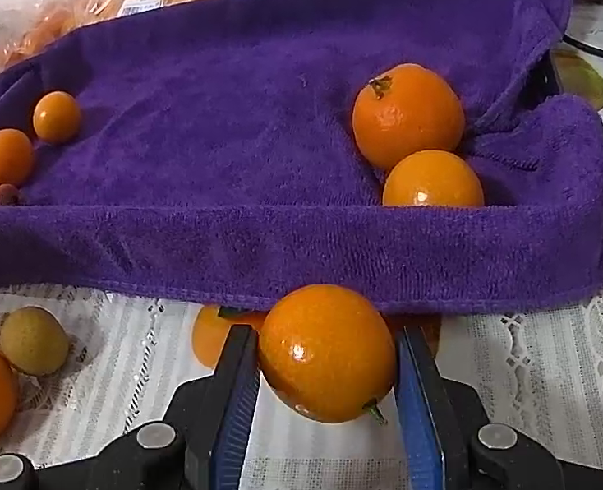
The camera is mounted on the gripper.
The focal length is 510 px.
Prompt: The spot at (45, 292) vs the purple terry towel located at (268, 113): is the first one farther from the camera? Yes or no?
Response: No.

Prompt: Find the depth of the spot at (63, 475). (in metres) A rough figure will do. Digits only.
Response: 0.07

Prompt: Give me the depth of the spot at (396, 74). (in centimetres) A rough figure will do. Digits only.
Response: 18

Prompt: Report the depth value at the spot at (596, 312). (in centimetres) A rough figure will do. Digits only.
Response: 14

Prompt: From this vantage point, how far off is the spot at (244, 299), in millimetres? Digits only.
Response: 167

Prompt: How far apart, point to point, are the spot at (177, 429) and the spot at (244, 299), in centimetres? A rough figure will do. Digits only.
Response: 9

